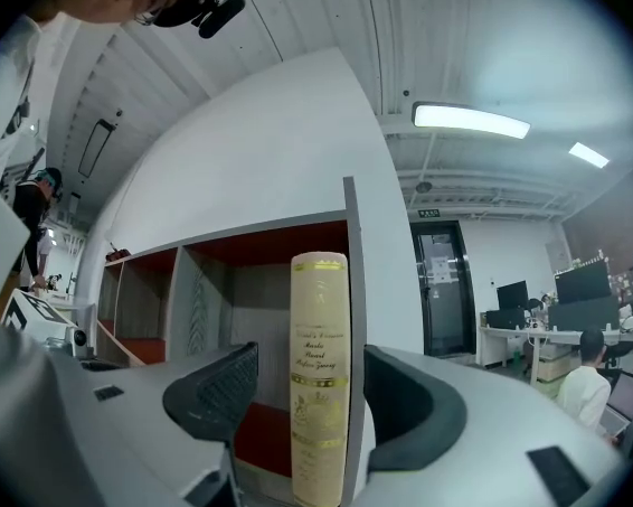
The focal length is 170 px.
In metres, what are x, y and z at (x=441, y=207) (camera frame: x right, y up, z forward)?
(2.073, 0.775, 2.450)

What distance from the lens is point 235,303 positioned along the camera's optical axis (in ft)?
1.00

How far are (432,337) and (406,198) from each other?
226.6 centimetres

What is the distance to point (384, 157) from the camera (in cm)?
33.2

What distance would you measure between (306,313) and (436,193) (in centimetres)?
316.4

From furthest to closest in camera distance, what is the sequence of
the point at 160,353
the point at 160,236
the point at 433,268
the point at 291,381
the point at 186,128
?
the point at 433,268
the point at 186,128
the point at 160,236
the point at 160,353
the point at 291,381

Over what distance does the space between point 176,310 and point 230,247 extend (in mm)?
125

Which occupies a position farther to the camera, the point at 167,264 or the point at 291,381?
the point at 167,264

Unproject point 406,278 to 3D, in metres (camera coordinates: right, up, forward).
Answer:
(0.141, -0.037, 0.248)

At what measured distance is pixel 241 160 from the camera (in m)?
0.46

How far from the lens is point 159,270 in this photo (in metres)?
0.36

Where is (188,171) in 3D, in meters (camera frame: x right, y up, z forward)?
(-0.530, 0.352, 0.564)

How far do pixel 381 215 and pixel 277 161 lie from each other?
30.1cm

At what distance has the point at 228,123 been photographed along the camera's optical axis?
614 mm

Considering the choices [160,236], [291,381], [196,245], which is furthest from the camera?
[160,236]

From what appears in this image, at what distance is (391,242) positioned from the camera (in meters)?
0.27

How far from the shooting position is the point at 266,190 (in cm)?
38.3

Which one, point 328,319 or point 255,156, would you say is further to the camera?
point 255,156

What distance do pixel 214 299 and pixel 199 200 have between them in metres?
0.37

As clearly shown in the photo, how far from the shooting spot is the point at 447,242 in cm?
271.3

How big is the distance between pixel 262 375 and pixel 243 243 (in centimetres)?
23.0

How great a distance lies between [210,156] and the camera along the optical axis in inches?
21.40

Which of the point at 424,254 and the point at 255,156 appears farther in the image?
the point at 424,254
